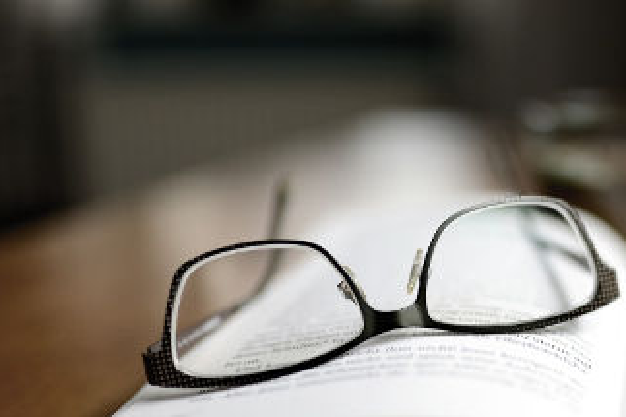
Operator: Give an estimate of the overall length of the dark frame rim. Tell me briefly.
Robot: Around 12.5cm, longest side.
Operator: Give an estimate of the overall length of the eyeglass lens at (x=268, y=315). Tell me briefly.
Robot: Around 5.2cm, longest side.
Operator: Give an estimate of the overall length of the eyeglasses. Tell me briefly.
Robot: Around 13.6cm, longest side.
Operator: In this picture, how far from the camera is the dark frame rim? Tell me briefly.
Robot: I'd say 36.0cm.
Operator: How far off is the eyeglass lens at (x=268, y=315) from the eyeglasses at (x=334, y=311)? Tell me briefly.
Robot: That's roughly 2.8cm.
